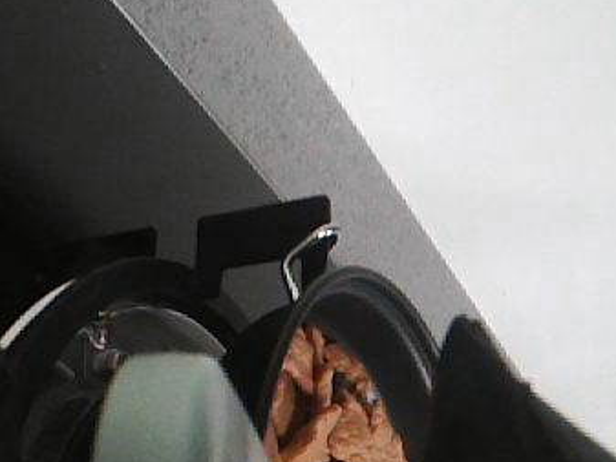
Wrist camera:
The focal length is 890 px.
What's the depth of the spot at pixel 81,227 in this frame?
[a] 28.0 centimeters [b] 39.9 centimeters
[a]
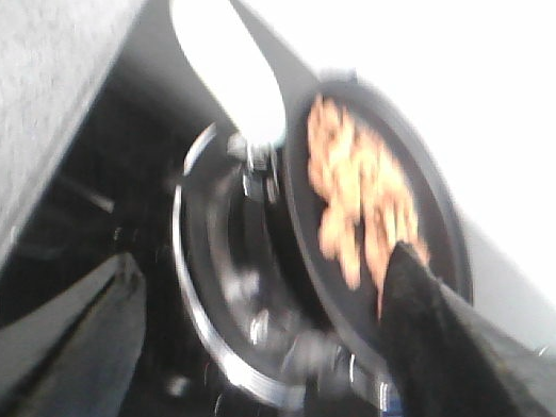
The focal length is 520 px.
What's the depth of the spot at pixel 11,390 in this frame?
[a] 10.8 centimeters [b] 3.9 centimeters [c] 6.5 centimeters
[c]
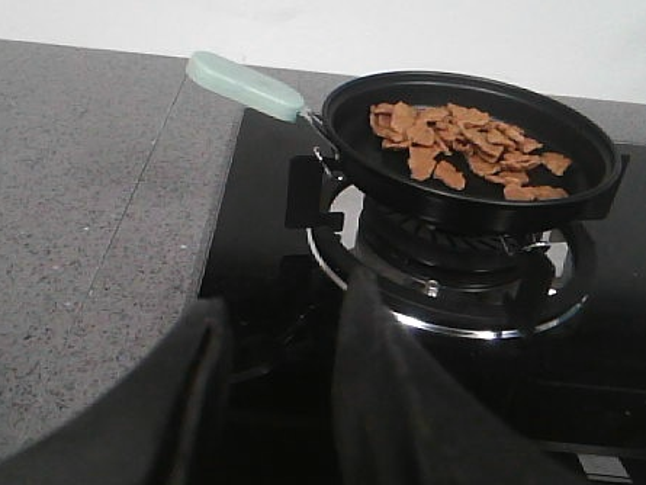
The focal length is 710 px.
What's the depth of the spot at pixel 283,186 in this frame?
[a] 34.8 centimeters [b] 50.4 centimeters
[b]
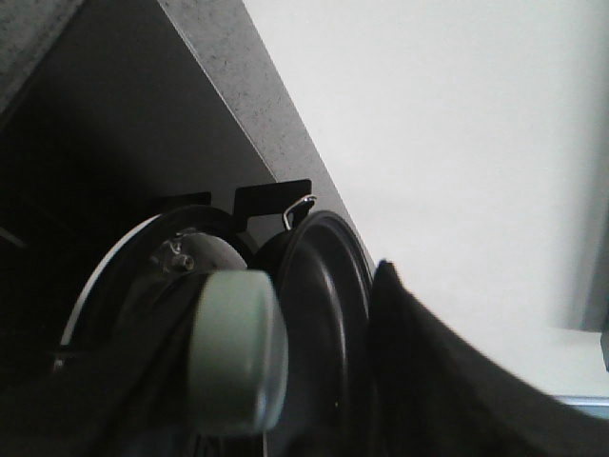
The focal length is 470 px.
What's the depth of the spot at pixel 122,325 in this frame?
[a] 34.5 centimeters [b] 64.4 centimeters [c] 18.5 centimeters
[c]
